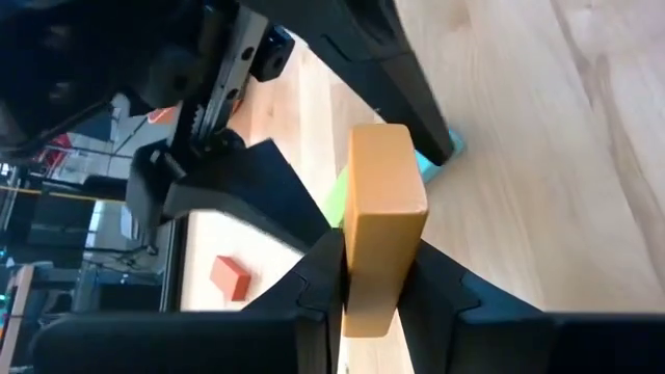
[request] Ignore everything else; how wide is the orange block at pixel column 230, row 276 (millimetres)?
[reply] 35 mm
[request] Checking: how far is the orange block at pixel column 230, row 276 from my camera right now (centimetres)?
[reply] 36 cm
